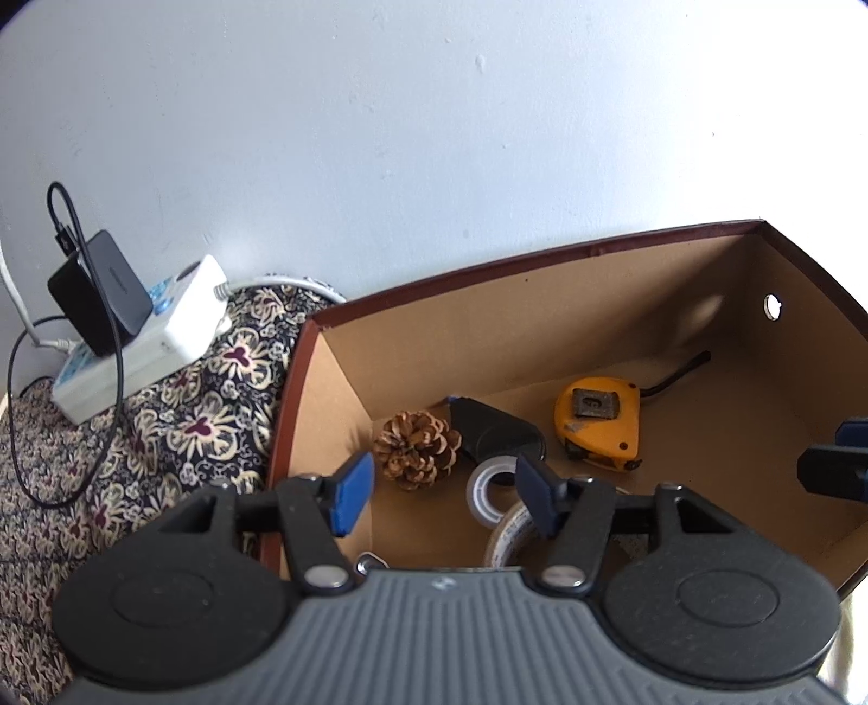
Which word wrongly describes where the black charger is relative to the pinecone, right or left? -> Right.
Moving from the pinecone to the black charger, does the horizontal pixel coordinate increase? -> No.
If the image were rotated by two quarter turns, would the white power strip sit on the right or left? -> Right.
